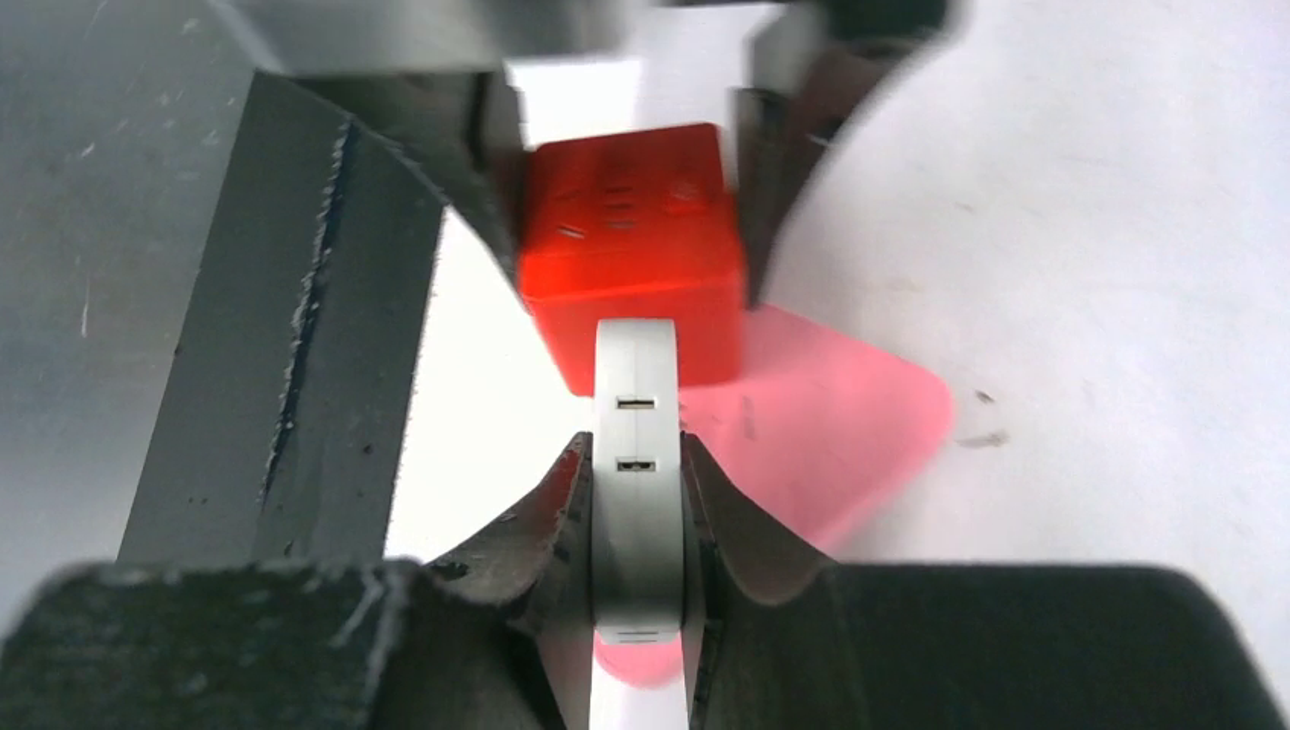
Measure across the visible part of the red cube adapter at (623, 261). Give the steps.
Physical size: about 5.9 cm
Edge pixels: (519, 270), (741, 251)
Apparent size = sqrt((741 - 519)^2 + (270 - 251)^2) = 223 px
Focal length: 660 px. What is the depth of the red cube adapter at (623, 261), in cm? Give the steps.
Depth = focal length * physical size / apparent size = 660 * 5.9 / 223 = 17.5 cm
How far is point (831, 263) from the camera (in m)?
0.266
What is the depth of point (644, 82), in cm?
30.0
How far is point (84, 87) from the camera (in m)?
0.361
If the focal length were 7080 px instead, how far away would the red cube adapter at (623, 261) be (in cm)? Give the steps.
Depth = focal length * physical size / apparent size = 7080 * 5.9 / 223 = 187.3 cm
